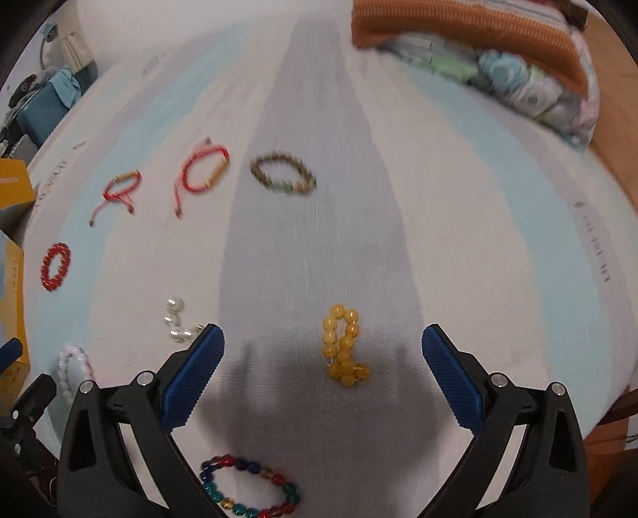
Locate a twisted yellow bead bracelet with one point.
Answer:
(344, 345)

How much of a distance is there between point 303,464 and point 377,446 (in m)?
0.051

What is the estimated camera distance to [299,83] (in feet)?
1.165

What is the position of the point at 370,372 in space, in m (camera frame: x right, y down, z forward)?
(0.031, 0.076, 0.153)

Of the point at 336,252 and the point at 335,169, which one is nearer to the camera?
the point at 336,252

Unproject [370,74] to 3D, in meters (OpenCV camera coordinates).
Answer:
(0.092, -0.383, 0.396)

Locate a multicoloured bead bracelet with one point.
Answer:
[251, 494]

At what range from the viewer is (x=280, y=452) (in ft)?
0.411

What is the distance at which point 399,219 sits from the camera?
209mm

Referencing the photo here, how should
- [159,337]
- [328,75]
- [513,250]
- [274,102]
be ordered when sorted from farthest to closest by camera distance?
[328,75] > [274,102] > [513,250] > [159,337]

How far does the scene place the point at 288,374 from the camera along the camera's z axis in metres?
0.150

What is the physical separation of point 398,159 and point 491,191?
4.75 inches

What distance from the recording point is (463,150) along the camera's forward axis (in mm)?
272

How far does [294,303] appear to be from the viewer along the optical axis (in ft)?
0.565

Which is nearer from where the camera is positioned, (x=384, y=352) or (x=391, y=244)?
(x=384, y=352)

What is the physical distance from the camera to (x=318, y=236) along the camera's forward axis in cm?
19.7

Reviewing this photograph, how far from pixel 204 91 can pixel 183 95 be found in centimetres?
5.6

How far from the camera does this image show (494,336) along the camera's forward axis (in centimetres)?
16.3

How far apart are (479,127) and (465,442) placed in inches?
17.58
